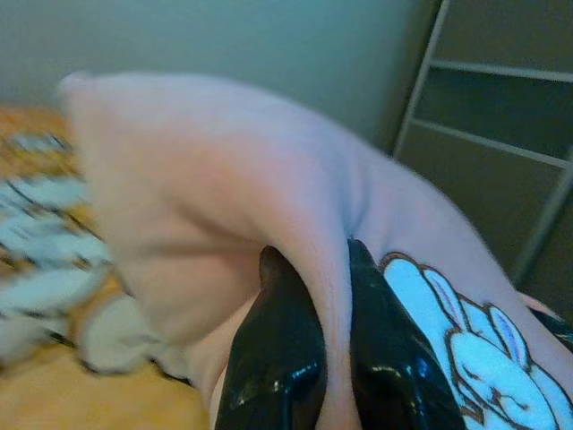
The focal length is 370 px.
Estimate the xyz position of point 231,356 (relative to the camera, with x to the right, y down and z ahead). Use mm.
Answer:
(-10, 24, 61)

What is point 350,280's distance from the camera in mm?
68

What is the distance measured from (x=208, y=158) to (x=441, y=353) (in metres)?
0.088

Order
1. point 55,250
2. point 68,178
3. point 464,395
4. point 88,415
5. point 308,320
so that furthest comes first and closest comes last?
point 68,178
point 55,250
point 88,415
point 464,395
point 308,320

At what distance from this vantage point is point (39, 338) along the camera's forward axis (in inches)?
14.84

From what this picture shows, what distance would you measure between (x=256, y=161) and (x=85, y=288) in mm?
453

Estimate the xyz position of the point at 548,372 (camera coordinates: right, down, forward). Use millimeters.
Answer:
(85, 51, 120)

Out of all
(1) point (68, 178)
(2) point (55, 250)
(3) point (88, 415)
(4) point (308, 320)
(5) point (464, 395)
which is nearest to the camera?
(4) point (308, 320)

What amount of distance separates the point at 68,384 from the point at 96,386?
0.080 ft

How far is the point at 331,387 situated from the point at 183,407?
0.327m

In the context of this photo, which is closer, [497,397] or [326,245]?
[326,245]

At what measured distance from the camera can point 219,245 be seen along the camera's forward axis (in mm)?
110

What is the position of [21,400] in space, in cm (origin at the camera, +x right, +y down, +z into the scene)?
(-23.1, 15.9, 31.5)

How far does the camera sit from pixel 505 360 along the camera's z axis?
11.5cm

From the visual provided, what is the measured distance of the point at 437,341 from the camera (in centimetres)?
10.5

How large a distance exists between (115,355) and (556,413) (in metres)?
0.380

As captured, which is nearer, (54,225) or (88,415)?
(88,415)

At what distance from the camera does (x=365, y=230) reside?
12.4 centimetres

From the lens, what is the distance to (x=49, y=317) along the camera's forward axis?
15.94 inches

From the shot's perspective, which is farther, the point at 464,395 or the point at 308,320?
the point at 464,395

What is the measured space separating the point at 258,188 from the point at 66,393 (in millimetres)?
349

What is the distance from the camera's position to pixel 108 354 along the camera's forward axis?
0.373 m

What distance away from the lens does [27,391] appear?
0.323 metres
